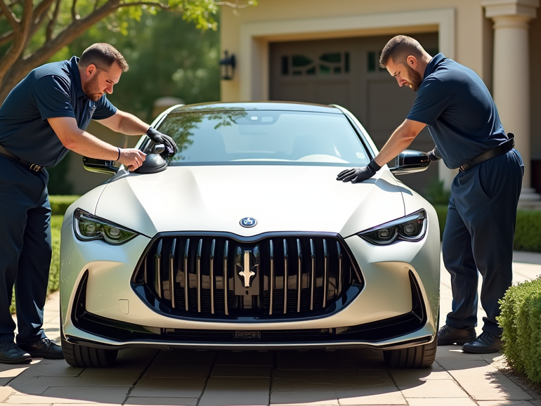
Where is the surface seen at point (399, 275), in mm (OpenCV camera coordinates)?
(642, 362, 4105)

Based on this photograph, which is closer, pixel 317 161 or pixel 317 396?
pixel 317 396

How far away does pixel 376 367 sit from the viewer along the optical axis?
467cm

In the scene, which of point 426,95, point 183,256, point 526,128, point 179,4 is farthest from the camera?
point 526,128

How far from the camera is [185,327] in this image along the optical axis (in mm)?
4018

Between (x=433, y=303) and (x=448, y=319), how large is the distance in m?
1.27

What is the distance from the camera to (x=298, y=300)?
403 cm

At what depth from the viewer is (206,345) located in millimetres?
4028

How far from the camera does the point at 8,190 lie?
4.84 meters

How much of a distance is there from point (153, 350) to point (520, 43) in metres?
8.85

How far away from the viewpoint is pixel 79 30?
9713mm

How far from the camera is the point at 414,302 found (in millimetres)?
4211

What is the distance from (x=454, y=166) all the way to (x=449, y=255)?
0.67 m

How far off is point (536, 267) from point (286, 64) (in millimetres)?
6669

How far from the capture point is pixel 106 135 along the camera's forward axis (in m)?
20.7

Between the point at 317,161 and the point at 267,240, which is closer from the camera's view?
the point at 267,240

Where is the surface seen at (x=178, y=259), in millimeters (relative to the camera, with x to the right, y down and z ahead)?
(-449, 277, 4036)

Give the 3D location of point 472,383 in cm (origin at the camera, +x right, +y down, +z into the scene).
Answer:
(108, 96, 442)

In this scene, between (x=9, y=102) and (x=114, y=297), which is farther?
(x=9, y=102)

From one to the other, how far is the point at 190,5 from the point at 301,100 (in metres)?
4.58

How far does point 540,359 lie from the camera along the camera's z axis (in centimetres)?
405

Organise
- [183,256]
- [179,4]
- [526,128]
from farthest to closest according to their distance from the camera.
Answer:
[526,128], [179,4], [183,256]

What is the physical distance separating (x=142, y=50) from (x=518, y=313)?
32.2 metres
